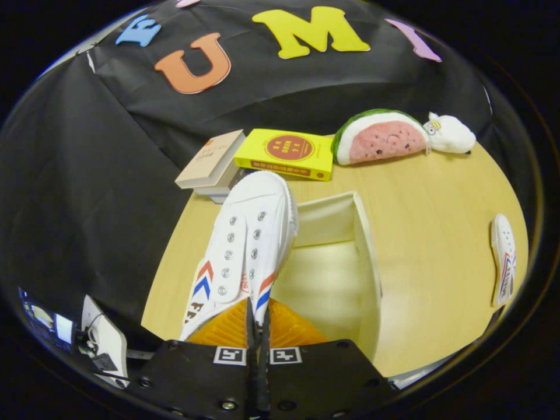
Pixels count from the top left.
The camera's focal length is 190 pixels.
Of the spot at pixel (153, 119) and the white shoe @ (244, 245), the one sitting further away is the spot at pixel (153, 119).
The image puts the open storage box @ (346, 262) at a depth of 32.6 centimetres.
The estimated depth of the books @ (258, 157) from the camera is 50.3 centimetres.
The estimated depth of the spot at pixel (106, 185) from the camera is 58.4 centimetres.
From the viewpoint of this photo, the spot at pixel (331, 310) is 27.1 centimetres away.
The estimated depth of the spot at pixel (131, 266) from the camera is 69.9 centimetres.
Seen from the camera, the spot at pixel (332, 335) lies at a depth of 23.5 centimetres.
